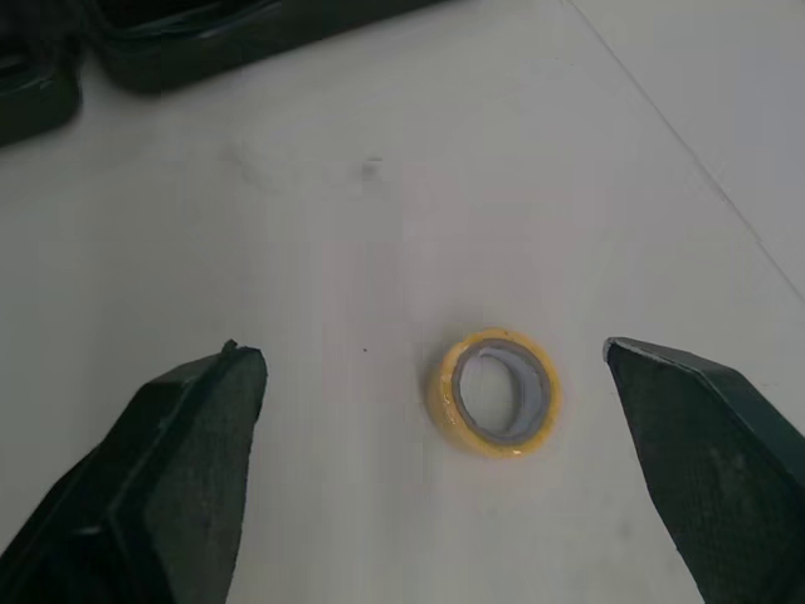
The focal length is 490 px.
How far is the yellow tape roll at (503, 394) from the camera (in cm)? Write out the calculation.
Real size ≈ 4.6 cm
Edges: (434, 373), (558, 412)
Size in the image = √((558 − 434)² + (412 − 373)²) = 130 px
Depth = focal length × real size ÷ size in the image = 490 × 4.6 ÷ 130 = 17.3 cm
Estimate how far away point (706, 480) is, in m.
0.07
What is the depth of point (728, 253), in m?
0.24
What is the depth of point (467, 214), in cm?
21.2
